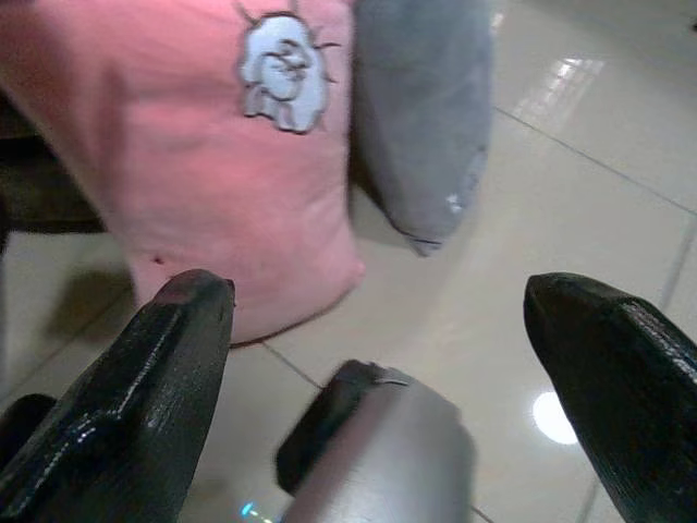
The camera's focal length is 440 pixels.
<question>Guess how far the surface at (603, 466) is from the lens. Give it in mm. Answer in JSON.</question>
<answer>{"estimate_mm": 75}</answer>
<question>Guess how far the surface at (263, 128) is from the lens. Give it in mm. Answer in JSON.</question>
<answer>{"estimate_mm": 334}</answer>
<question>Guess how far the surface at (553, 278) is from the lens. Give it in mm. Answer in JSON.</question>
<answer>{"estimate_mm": 94}</answer>
